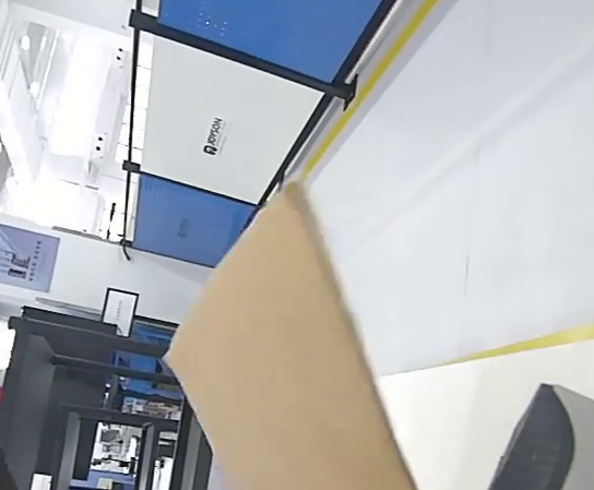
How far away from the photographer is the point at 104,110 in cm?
546.7

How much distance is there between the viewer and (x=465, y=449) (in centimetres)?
39.4

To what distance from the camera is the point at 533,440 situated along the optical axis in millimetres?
87

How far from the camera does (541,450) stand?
8.4 centimetres

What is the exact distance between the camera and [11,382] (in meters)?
0.790

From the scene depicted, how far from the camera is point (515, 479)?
8.4 centimetres

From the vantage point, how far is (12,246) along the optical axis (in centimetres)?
373.0
